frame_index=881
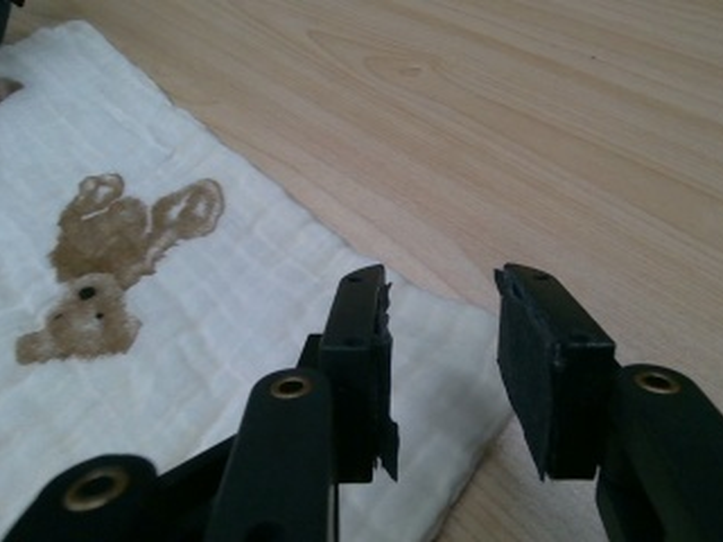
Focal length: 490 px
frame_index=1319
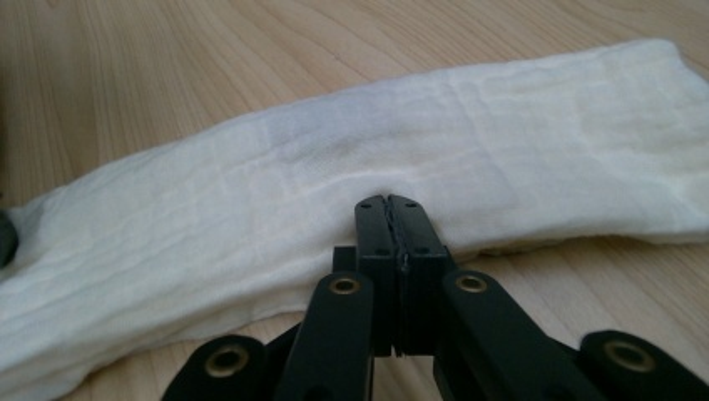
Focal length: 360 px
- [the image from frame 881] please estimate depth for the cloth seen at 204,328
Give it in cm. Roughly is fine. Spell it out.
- sixteen centimetres
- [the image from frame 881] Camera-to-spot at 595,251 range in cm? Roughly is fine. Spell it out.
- fifteen centimetres
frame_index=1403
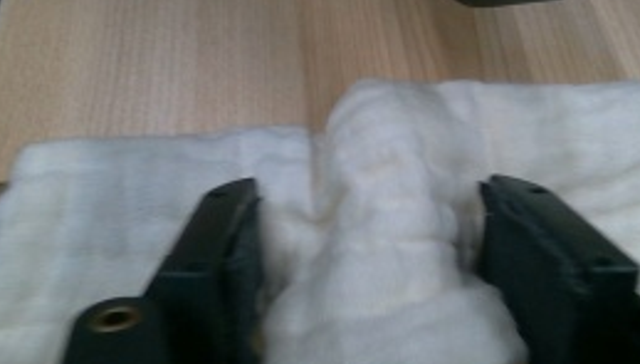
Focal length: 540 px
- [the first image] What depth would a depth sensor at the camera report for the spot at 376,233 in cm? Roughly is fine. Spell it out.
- seventeen centimetres
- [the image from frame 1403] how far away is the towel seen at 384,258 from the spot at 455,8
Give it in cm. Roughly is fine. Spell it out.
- nine centimetres
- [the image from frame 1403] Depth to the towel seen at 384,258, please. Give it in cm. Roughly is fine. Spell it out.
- eight centimetres
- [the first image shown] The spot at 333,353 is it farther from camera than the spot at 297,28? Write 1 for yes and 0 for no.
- 0
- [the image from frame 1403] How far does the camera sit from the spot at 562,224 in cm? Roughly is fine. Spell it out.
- seven centimetres
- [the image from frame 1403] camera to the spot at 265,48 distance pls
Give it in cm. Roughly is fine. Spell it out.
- fourteen centimetres
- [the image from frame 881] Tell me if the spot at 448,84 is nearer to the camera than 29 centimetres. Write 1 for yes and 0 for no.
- 1
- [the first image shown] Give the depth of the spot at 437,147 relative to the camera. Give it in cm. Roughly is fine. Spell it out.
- nineteen centimetres
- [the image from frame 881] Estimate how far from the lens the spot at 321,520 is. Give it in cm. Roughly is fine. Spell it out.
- five centimetres
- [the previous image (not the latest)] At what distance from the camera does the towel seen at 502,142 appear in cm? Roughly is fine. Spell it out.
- eleven centimetres
